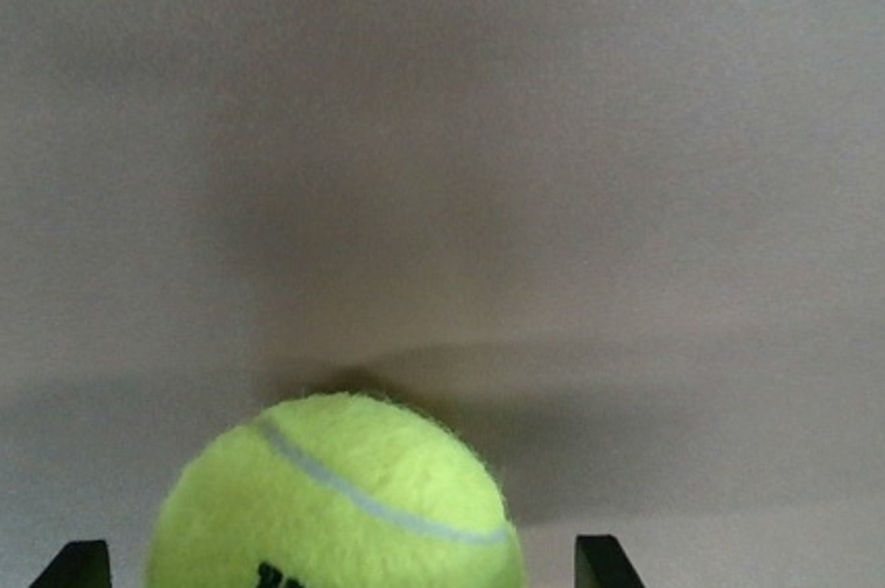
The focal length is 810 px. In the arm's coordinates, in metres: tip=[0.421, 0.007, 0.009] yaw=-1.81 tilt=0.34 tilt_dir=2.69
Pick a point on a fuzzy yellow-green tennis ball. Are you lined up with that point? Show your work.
Fuzzy yellow-green tennis ball: pixel (338, 574)
Going straight down, the gripper lands at: (353, 494)
Offset right in the image ~ 0.005 m
Offset up in the image ~ 0.028 m, ignoring height (the point only appears below the landing spot because of the viewpoint)
Image right, in the arm's axes = (cos(yaw), sin(yaw)) = (cos(-1.81), sin(-1.81)) = (-0.237, -0.972)
Image up, in the arm's axes = (-sin(yaw), cos(yaw)) = (0.972, -0.237)
Move = offset right * image right + offset up * image up = 0.005 * (-0.237, -0.972) + 0.028 * (0.972, -0.237) = (0.026, -0.011) m
Goal = tip + move = (0.421, 0.007) + (0.026, -0.011) = (0.447, -0.004) m
Length of the move = sqrt(0.026**2 + (-0.011)**2) = 0.028 m
Lined up (within 0.02 m)? 0.028 >= 0.02, so no
